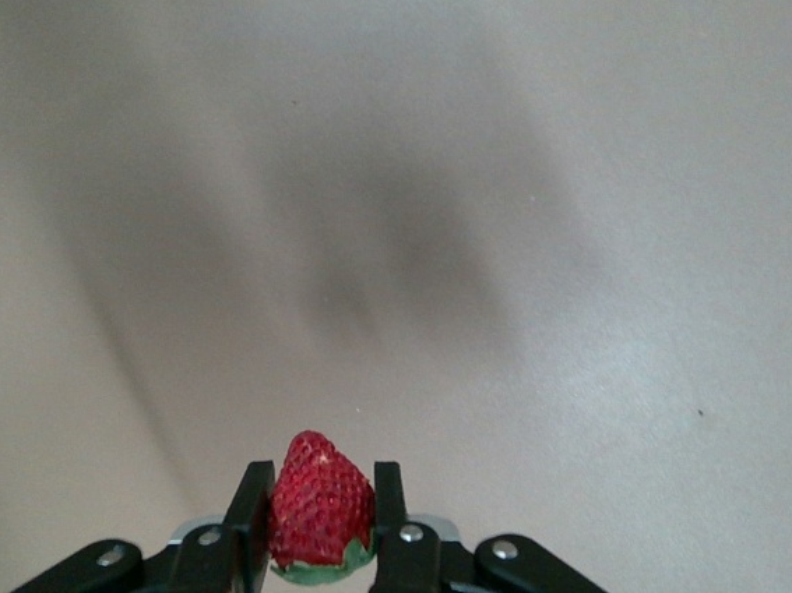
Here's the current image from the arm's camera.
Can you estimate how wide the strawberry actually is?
2.7 centimetres.
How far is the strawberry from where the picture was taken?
13.0 centimetres.
